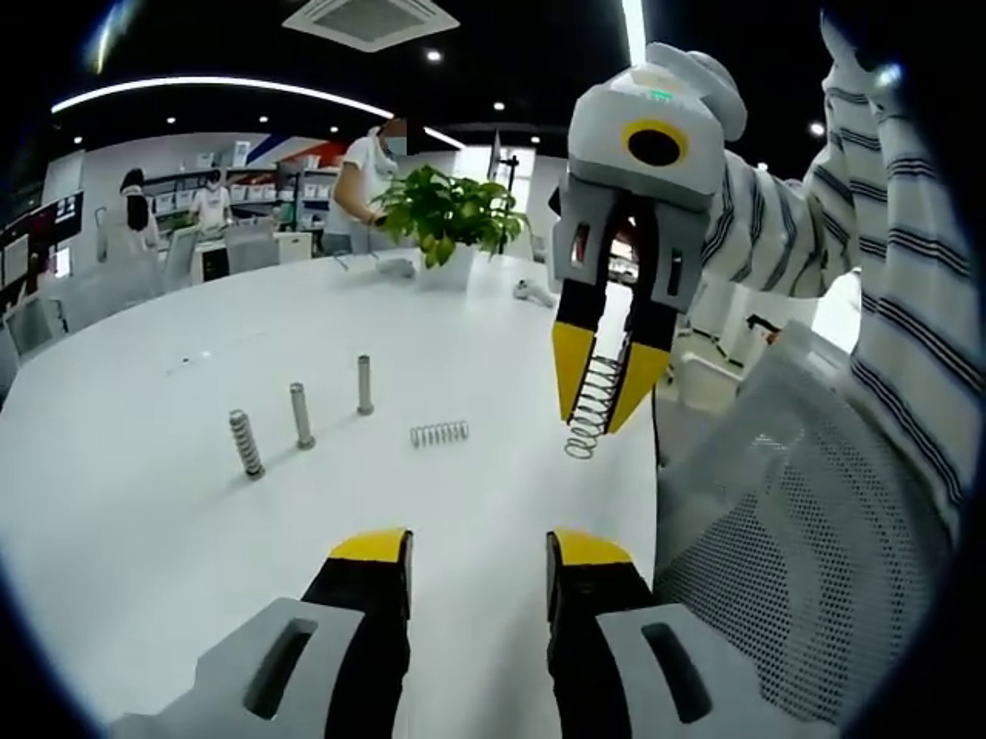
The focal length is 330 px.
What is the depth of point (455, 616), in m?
0.15
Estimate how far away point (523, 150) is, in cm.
496.4
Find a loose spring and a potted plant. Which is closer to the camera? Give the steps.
Loose spring: at (441, 433), depth ≈ 28.9 cm
Potted plant: at (447, 217), depth ≈ 71.8 cm
Depths: 28.9 < 71.8
Closer: loose spring
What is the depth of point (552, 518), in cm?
22.5
